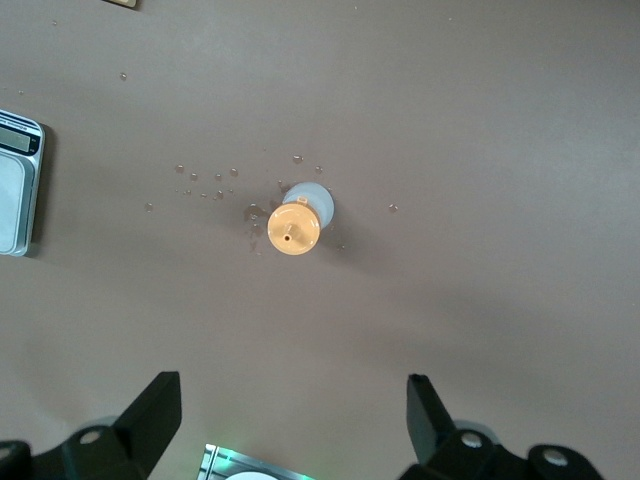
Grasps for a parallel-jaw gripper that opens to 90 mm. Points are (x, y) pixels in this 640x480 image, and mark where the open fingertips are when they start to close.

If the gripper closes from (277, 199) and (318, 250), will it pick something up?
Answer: Yes

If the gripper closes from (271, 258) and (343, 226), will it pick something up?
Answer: No

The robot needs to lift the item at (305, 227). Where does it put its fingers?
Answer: [[266, 204], [322, 251]]

